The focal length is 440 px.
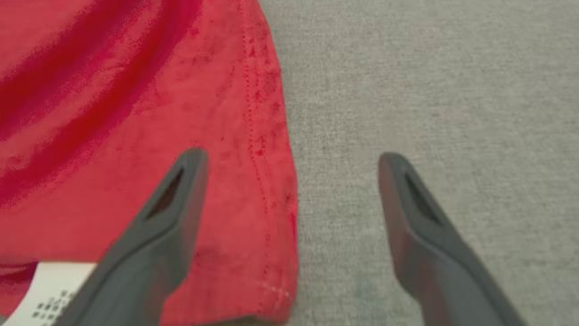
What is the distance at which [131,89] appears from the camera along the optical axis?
0.165 m

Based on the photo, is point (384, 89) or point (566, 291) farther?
point (384, 89)

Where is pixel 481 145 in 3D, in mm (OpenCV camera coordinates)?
(76, -7, 168)

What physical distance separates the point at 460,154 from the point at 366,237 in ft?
0.176

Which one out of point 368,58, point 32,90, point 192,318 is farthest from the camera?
point 368,58

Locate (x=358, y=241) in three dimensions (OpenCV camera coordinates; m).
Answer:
(0.023, 0.026, 0.145)

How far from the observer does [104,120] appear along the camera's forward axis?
161 mm

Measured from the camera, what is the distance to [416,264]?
0.273ft

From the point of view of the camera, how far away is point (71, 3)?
0.167 m

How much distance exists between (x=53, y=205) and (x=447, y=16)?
0.210 m

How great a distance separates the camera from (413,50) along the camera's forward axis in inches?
8.30

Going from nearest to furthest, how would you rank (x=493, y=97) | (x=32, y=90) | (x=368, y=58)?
(x=32, y=90) < (x=493, y=97) < (x=368, y=58)

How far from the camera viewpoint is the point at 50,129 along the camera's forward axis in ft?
0.507

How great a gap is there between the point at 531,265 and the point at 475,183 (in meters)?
0.034

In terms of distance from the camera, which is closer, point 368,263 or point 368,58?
point 368,263

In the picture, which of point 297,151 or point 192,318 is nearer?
point 192,318

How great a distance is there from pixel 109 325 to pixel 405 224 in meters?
0.055

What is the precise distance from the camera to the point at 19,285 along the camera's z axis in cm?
13.7

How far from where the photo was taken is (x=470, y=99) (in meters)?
0.186

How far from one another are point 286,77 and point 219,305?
0.114 meters

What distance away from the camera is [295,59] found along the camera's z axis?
0.211 m

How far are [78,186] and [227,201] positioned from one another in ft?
0.180

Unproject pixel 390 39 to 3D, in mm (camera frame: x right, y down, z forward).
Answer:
(52, -64, 219)
